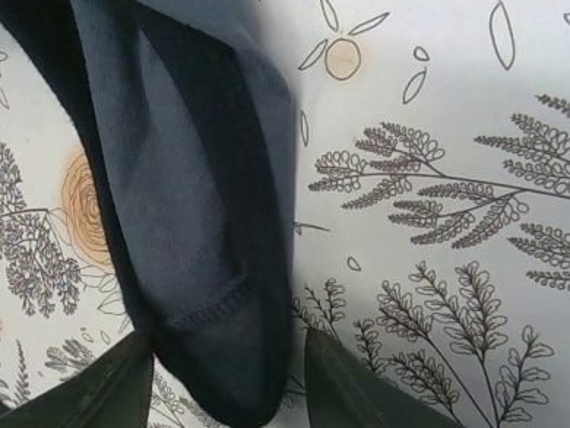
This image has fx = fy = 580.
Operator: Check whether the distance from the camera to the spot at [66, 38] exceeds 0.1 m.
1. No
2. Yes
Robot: 2
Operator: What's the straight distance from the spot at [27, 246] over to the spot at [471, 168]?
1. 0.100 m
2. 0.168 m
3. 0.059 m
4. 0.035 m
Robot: 2
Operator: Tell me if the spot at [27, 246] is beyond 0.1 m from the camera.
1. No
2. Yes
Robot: 2
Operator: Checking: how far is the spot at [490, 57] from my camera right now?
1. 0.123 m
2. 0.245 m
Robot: 1
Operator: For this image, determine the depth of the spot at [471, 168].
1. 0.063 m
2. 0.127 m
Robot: 2
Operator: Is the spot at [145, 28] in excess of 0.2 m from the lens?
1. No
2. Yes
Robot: 1
